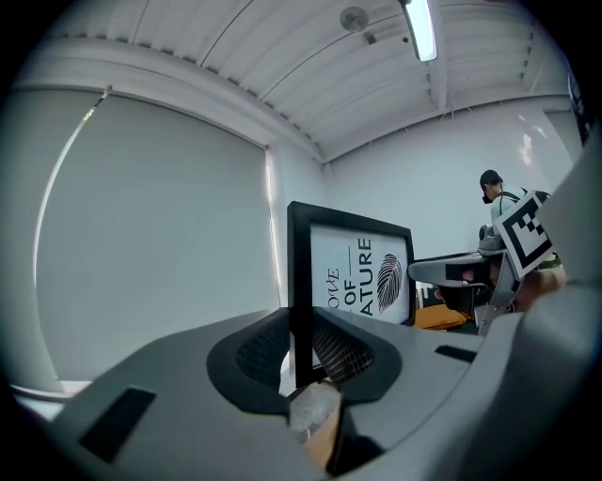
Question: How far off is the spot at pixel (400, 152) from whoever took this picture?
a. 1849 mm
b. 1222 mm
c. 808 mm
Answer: a

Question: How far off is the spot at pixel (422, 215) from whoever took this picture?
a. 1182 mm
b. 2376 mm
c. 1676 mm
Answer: c

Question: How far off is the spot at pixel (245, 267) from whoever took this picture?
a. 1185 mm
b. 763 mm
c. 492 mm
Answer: a

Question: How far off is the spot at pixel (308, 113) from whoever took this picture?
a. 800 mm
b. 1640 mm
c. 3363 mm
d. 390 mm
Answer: b

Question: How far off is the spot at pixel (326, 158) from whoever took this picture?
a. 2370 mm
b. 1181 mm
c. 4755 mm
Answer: a

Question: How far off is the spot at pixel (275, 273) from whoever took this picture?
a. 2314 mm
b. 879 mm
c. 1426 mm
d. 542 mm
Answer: c

